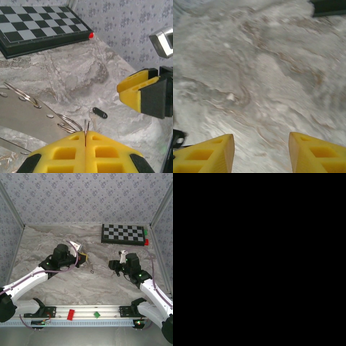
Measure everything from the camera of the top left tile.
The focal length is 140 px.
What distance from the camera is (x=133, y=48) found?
0.680 meters

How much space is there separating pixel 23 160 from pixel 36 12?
0.475 meters

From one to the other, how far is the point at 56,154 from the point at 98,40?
63.3cm

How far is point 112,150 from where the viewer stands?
0.070m

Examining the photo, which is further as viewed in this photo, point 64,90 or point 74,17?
point 74,17

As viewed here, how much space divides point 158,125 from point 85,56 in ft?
1.169

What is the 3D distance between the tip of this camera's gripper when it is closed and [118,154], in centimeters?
3.3

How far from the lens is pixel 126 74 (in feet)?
1.915

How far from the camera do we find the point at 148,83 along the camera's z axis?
203 mm

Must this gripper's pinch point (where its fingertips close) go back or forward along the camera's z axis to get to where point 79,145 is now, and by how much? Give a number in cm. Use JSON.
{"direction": "back", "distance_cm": 2.2}

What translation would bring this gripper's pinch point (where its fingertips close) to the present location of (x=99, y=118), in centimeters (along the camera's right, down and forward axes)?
(3.8, 5.6, 30.6)

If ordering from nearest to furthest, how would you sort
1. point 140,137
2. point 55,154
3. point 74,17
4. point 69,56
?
point 55,154 → point 140,137 → point 69,56 → point 74,17

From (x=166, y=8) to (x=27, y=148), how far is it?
654 millimetres

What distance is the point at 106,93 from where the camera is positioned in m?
0.470

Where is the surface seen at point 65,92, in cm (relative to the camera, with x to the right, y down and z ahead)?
(-6.1, 1.6, 40.2)

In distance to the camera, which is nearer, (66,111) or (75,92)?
(66,111)

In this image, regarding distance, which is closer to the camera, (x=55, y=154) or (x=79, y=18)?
(x=55, y=154)

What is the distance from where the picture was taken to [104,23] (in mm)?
711

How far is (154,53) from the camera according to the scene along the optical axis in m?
0.632

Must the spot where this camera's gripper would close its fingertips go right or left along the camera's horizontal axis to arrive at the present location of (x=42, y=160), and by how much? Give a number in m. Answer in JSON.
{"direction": "left", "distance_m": 0.018}

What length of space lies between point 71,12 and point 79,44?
162 mm

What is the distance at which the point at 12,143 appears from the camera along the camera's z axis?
267 millimetres

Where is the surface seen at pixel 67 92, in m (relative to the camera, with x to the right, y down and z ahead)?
(-0.054, 0.016, 0.406)

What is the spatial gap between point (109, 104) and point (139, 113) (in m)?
0.115

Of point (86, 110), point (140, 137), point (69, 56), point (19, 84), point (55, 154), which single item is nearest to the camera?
point (55, 154)

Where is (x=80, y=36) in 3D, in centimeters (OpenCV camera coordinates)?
(-2.2, -19.7, 55.4)

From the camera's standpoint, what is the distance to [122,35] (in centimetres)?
68.3
